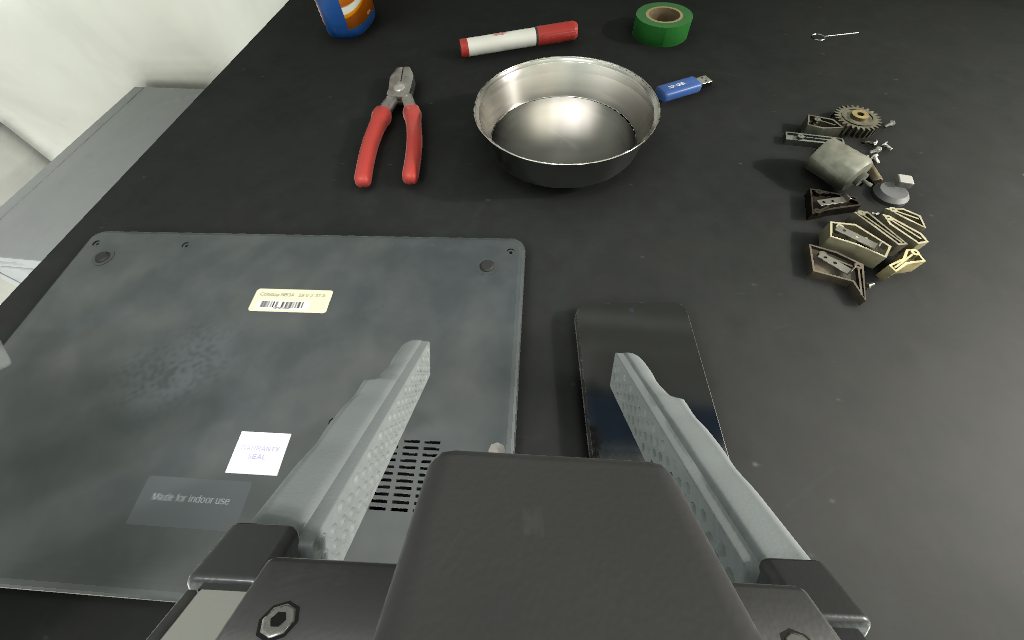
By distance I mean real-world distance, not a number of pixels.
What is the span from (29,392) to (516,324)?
0.998ft

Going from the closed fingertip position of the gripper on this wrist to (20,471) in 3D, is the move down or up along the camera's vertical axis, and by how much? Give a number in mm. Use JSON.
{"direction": "down", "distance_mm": 65}

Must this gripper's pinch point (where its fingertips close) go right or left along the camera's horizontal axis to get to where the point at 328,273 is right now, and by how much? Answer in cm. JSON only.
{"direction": "left", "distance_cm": 13.6}

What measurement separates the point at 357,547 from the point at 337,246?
201 mm

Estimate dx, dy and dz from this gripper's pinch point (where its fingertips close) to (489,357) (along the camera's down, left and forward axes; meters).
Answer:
(0.004, 0.018, 0.065)

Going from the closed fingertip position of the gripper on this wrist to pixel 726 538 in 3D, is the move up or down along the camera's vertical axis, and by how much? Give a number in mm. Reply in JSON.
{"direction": "down", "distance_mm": 25}

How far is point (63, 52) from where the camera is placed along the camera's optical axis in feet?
2.235

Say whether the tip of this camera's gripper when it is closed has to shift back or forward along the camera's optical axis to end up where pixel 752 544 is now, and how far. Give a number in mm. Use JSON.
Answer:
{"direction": "back", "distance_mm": 93}

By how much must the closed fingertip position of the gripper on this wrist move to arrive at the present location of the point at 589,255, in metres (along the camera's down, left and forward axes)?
(-0.067, -0.053, 0.113)

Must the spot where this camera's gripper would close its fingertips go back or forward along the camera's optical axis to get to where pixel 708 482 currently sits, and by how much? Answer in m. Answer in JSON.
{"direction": "back", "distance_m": 0.076}

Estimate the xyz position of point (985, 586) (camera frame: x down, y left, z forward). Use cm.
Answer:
(12.3, -21.9, 17.4)

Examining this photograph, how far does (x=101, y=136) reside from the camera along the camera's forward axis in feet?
2.042

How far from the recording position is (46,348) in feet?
0.814

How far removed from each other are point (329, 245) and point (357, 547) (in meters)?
0.204

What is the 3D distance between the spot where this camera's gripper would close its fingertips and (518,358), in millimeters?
66

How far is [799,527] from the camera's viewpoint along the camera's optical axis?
18.8cm

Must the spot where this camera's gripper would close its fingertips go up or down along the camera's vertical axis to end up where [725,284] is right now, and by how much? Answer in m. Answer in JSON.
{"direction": "up", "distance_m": 0.044}

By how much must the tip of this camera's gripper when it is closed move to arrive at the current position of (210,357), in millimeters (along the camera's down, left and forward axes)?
(4, 196, 72)

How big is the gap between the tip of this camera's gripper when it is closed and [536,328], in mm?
85

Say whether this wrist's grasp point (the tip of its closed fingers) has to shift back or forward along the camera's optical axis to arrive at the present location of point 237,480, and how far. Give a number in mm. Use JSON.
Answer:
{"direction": "forward", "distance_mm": 34}
